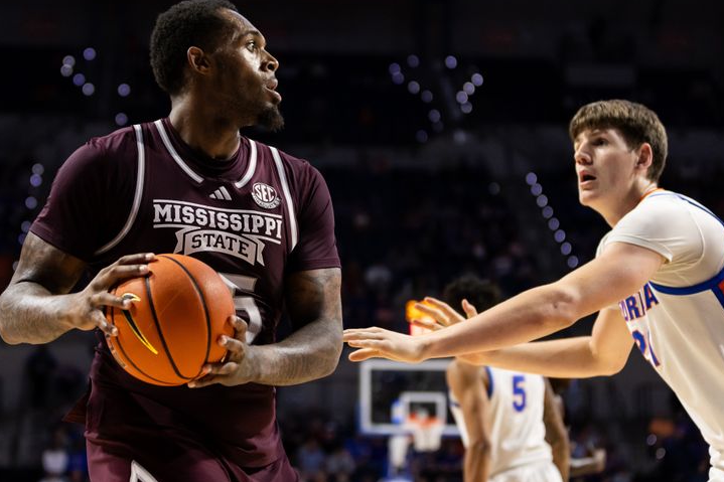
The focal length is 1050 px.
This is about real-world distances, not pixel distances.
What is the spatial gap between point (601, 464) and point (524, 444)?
1.39 metres

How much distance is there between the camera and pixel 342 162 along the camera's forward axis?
21.3m

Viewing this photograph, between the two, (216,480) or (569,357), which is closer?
(216,480)

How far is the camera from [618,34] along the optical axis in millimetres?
24938

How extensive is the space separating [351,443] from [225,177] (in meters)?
11.4

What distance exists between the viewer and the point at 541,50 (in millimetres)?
24946

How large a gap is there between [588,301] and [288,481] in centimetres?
107

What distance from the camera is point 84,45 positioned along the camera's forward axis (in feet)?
79.6

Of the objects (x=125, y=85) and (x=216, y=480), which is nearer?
(x=216, y=480)

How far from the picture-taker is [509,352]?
13.3ft

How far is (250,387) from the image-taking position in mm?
3121

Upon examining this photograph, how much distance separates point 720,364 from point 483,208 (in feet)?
54.9

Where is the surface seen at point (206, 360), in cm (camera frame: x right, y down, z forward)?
(-40, 31, 270)

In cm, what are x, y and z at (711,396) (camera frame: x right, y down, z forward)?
(114, 51, 342)

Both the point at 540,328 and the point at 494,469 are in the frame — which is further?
the point at 494,469

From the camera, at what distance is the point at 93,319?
2.65 m

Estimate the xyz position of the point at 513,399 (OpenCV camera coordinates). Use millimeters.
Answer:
(898, 945, 6239)

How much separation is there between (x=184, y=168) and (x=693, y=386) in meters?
1.80

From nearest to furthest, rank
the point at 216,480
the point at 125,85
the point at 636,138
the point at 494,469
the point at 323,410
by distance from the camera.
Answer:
the point at 216,480, the point at 636,138, the point at 494,469, the point at 323,410, the point at 125,85

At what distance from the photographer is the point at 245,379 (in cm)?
284

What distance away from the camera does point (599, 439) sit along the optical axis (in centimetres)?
1407

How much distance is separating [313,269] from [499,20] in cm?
2259

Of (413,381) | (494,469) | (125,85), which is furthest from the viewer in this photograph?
(125,85)
